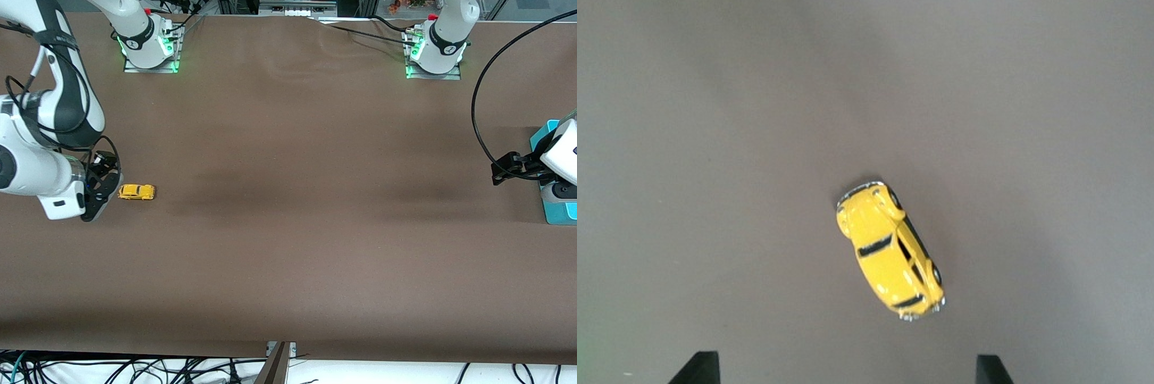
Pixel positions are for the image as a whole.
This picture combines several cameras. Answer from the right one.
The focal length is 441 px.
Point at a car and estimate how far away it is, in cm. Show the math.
Pixel: (890, 252)
Opposite edges: (853, 188), (925, 314)
Span in pixels = √((925 - 853)² + (314 - 188)²) = 145 px
Real span ≈ 11.0 cm
Depth = focal length · real span / span in pixels = 441 · 11.0 / 145 = 33.5 cm
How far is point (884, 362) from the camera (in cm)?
37.6
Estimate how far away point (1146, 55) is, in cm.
27.0
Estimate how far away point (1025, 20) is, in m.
0.279
